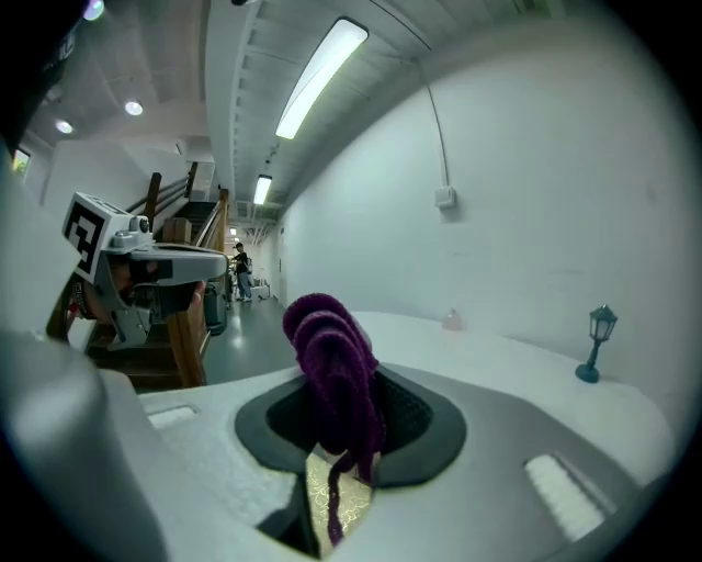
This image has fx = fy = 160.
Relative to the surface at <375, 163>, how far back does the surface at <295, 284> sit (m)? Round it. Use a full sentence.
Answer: The range offset of the surface at <295, 284> beyond the surface at <375, 163> is 1.6 metres.
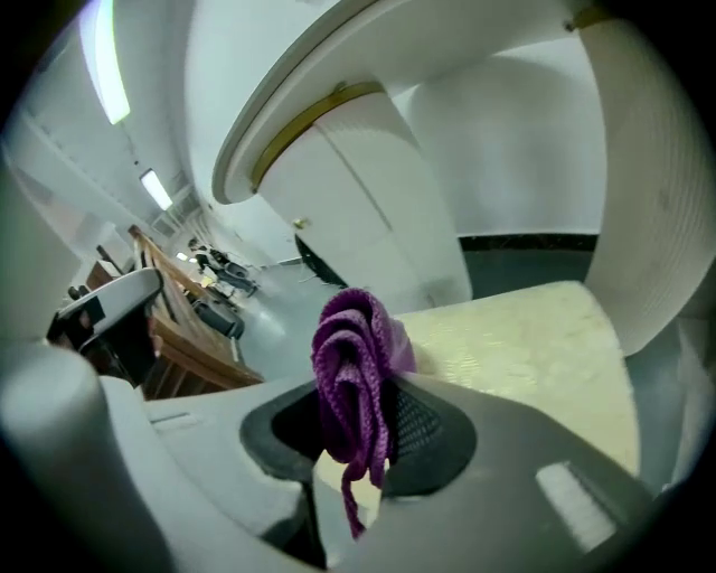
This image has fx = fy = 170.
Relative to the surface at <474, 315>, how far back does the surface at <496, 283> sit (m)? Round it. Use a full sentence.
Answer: The range offset of the surface at <496, 283> beyond the surface at <474, 315> is 0.4 metres.
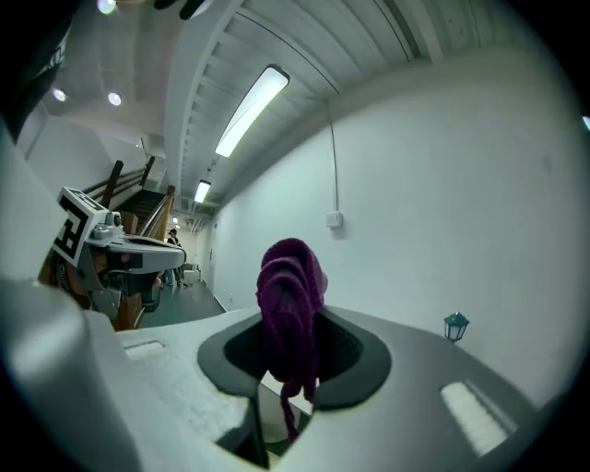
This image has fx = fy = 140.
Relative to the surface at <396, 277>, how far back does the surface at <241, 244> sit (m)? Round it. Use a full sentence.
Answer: The range offset of the surface at <241, 244> beyond the surface at <396, 277> is 1.4 metres.
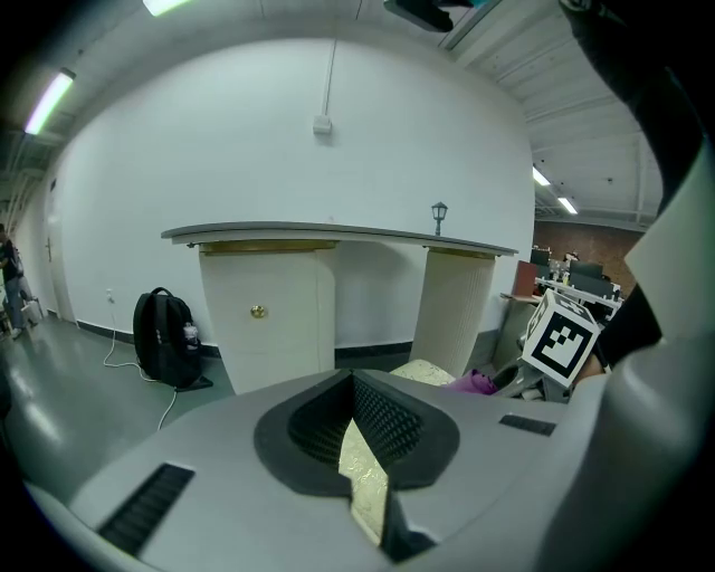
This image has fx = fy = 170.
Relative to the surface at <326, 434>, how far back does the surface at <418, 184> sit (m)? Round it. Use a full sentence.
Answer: The range offset of the surface at <418, 184> beyond the surface at <326, 434> is 0.8 metres.
